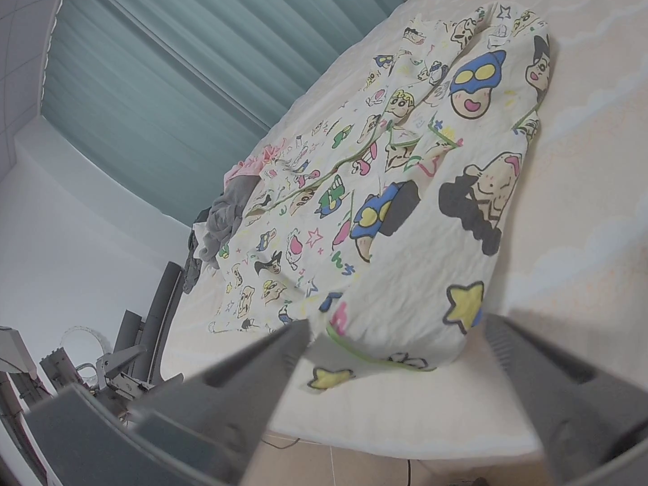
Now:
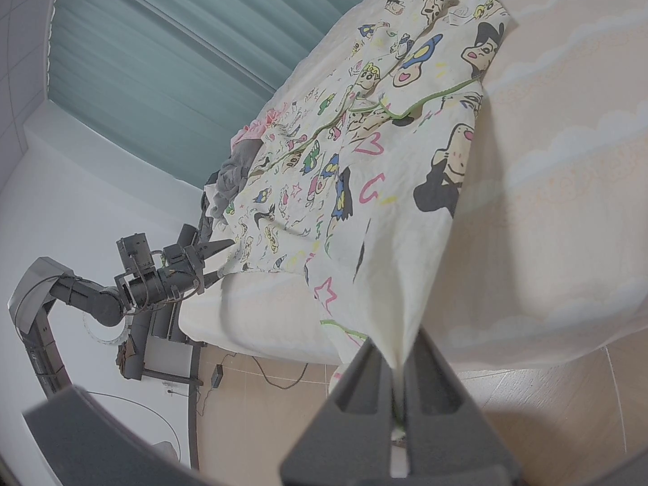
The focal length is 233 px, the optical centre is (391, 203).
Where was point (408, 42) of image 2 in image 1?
[443, 68]
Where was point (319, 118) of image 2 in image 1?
[335, 151]
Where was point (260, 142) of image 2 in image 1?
[257, 179]
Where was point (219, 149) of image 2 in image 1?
[208, 187]
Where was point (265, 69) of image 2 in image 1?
[259, 106]
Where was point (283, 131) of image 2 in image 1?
[287, 166]
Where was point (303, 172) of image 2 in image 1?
[320, 214]
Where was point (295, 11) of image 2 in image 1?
[292, 48]
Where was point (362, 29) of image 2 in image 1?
[378, 59]
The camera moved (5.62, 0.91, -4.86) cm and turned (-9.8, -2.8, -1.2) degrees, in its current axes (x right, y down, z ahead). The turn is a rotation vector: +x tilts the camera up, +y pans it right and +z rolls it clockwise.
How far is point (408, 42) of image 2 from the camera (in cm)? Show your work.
Match in image 1: (443, 68)
Lens distortion: too large to triangulate
Estimated depth: about 26.3 cm
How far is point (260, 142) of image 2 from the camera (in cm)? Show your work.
Match in image 1: (257, 179)
Lens distortion: too large to triangulate
Estimated depth: about 71.4 cm
